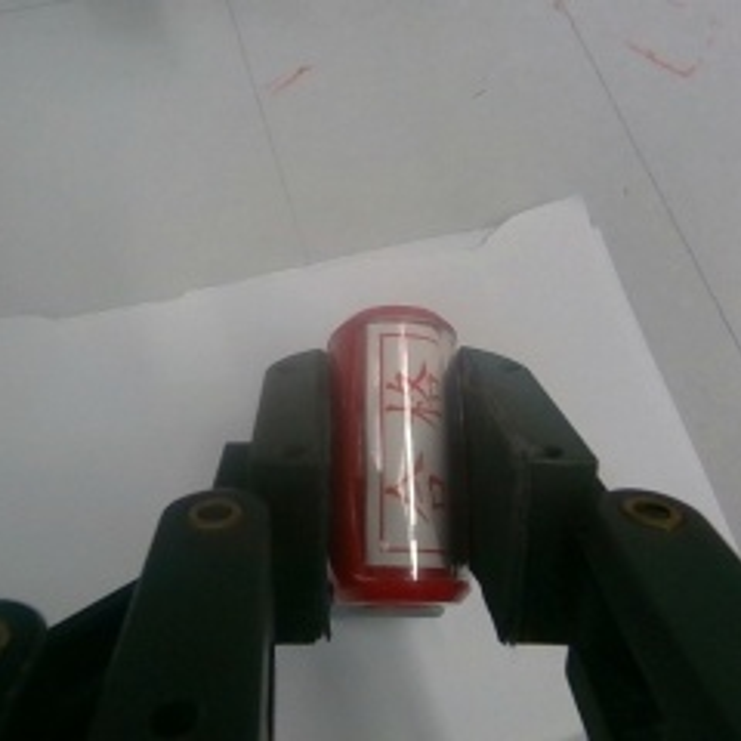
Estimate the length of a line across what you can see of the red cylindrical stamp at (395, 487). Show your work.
True size: about 4.1 cm
Edges: (386, 306), (401, 605)
Size in pixels = sqrt((401 - 386)^2 + (605 - 306)^2) = 299 px
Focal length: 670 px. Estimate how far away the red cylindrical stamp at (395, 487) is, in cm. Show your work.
Distance = focal length * true size / size in pixels = 670 * 4.1 / 299 = 9.2 cm
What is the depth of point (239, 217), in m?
0.161
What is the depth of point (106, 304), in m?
0.152
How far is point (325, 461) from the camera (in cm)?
7.8
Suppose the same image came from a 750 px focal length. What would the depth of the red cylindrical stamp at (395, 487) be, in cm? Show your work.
Distance = focal length * true size / size in pixels = 750 * 4.1 / 299 = 10.3 cm
